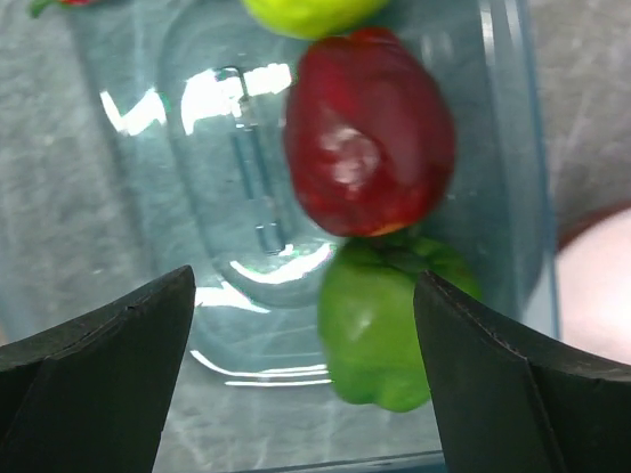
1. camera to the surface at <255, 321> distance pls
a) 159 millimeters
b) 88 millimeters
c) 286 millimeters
c) 286 millimeters
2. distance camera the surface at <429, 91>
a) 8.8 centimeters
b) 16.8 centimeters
b) 16.8 centimeters
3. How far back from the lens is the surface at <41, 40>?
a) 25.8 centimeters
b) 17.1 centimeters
a) 25.8 centimeters
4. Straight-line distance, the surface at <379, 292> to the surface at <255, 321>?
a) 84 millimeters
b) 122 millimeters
b) 122 millimeters
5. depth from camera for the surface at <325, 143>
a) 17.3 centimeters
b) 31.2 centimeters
a) 17.3 centimeters
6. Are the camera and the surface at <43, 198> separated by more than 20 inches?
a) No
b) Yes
a) No
